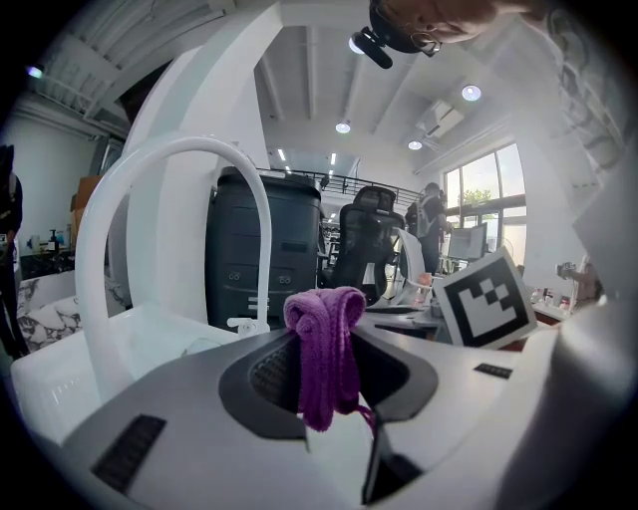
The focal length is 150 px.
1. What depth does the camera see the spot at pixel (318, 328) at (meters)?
About 0.086 meters.
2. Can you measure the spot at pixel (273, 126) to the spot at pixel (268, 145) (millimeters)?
I get 816 millimeters.
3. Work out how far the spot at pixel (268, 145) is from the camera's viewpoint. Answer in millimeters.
Around 4952 millimeters.
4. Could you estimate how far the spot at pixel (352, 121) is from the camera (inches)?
Depth: 175.1 inches.
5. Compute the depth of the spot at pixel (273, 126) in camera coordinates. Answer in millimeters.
I'd estimate 4611 millimeters.
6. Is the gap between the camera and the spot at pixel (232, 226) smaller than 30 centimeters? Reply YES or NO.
NO.
